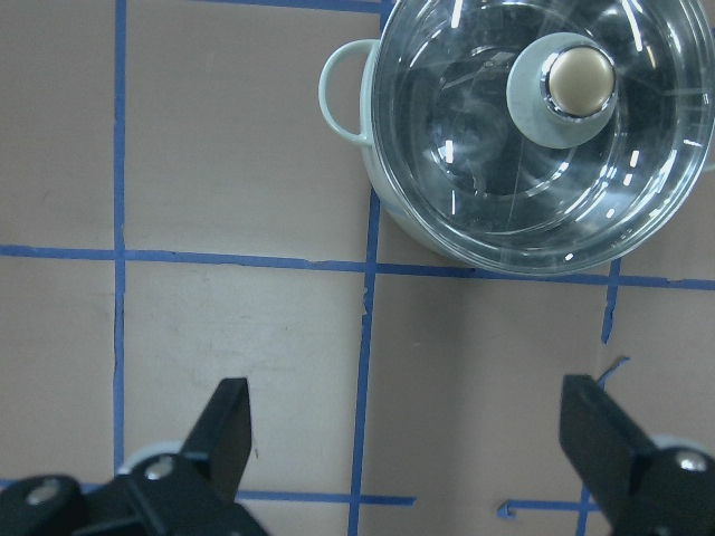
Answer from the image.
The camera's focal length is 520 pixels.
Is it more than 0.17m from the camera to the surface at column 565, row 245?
Yes.

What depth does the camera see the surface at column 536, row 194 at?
0.448m or so.

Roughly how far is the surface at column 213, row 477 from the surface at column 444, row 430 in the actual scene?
Close to 0.448m.

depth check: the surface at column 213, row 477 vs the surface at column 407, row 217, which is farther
The farther one is the surface at column 407, row 217.

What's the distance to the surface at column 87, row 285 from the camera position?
0.498m from the camera.

